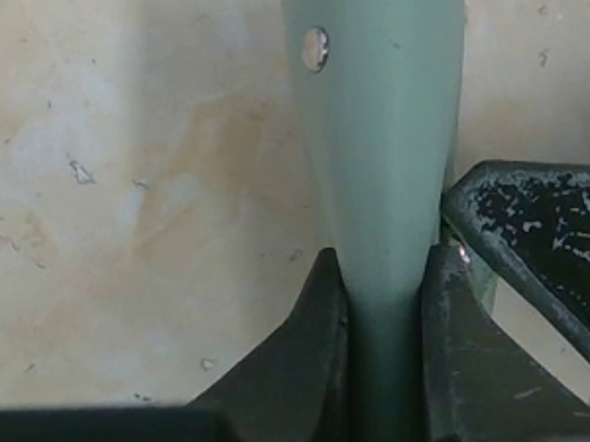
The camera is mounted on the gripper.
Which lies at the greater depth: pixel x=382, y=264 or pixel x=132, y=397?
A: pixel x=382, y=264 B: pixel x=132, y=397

B

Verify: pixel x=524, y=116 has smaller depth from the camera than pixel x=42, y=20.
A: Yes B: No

B

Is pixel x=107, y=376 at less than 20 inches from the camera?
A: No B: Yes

B

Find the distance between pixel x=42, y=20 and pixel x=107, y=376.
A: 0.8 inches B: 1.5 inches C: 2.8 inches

C

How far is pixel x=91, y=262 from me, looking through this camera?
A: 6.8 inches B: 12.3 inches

A

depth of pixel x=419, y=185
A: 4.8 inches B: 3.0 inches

A

